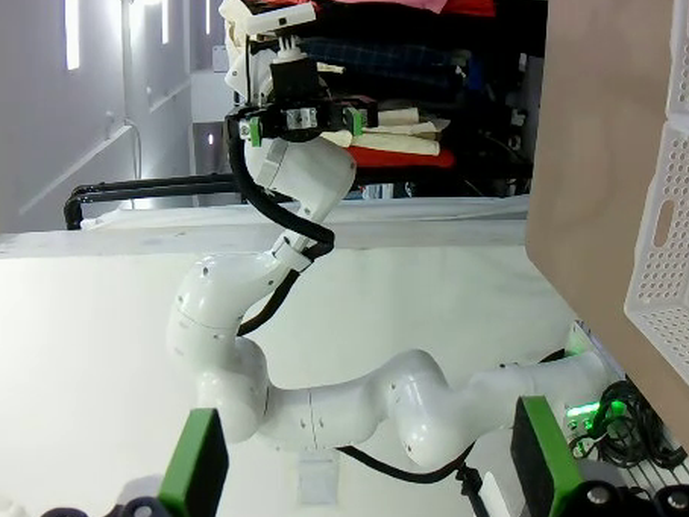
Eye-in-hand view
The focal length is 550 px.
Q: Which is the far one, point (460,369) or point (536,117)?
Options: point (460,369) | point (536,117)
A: point (536,117)
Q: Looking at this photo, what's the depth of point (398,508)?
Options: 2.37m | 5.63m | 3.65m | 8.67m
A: 2.37m
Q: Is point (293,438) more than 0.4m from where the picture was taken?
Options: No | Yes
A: Yes
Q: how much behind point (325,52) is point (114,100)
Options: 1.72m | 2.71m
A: 1.72m
